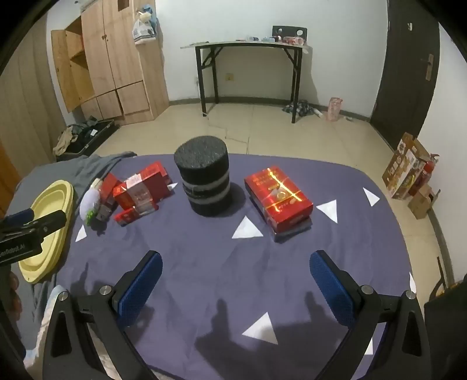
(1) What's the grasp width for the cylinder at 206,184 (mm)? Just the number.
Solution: 67
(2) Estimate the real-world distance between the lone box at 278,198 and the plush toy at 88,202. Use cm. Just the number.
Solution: 34
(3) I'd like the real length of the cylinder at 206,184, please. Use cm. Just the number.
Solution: 12
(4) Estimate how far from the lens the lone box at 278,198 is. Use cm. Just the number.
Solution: 24
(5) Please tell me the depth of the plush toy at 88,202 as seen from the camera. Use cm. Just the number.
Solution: 26
